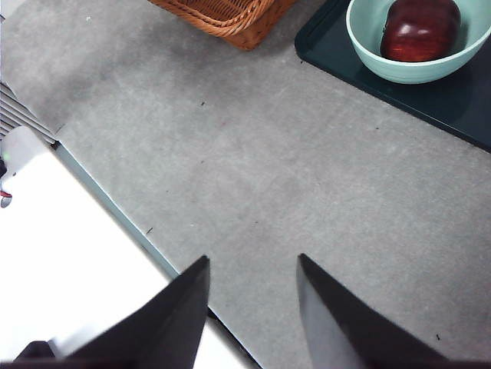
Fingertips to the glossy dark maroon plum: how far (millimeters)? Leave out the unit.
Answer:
272
